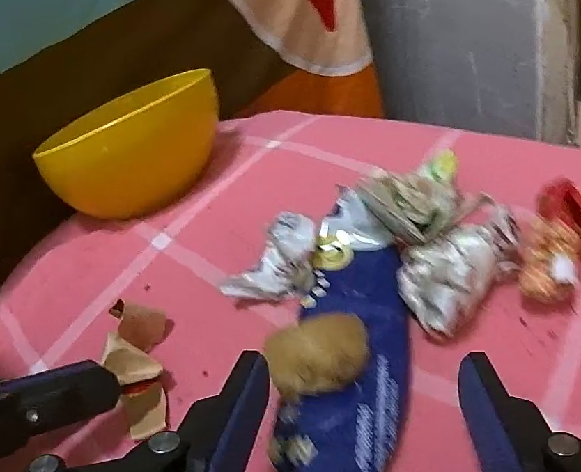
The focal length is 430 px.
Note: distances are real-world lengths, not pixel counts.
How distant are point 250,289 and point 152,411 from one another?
2.62 inches

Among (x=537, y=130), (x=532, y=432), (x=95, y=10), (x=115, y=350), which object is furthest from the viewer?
(x=537, y=130)

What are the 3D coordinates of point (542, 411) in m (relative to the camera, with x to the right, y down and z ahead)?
(0.077, 0.056, 0.109)

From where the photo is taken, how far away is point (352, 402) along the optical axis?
122mm

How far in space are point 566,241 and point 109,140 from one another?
0.22m

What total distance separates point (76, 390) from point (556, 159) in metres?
0.25

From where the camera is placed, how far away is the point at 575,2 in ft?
1.35

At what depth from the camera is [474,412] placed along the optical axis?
0.298ft

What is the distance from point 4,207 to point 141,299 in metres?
0.15

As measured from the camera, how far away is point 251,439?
92 mm

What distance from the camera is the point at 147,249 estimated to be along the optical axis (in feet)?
0.74

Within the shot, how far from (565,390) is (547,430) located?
0.06 m

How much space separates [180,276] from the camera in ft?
0.68

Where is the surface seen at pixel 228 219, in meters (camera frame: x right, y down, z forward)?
(-0.034, -0.009, 0.228)

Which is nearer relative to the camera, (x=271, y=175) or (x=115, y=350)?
(x=115, y=350)

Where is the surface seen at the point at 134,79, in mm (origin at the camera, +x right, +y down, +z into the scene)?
(-128, -124, 311)

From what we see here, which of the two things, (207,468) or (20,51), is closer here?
(207,468)

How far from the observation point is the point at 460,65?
1.772 ft

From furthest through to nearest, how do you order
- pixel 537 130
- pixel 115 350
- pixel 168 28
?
pixel 537 130, pixel 168 28, pixel 115 350

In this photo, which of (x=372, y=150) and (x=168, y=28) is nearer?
(x=372, y=150)

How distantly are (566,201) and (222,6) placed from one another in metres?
0.32

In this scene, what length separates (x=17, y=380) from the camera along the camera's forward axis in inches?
5.16

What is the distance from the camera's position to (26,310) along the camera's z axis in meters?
0.21
